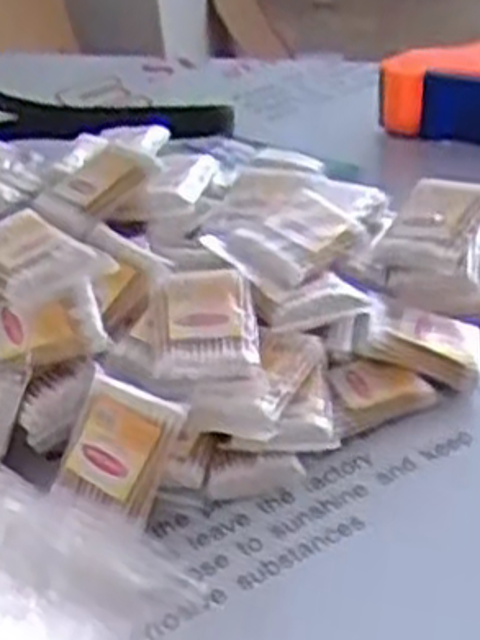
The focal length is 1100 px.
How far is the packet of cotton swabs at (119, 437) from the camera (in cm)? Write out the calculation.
Endpoints: (144, 391), (99, 507)
Actual span ≈ 6.7 cm
Span in pixels = sqrt((144 - 99)^2 + (507 - 391)^2) = 124 px
Depth = focal length * actual span / span in pixels = 1100 * 6.7 / 124 = 59.4 cm
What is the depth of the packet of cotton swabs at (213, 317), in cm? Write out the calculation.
Endpoints: (205, 270), (205, 377)
Actual span ≈ 6.1 cm
Span in pixels = 377 - 270 = 107 px
Depth = focal length * actual span / span in pixels = 1100 * 6.1 / 107 = 62.7 cm
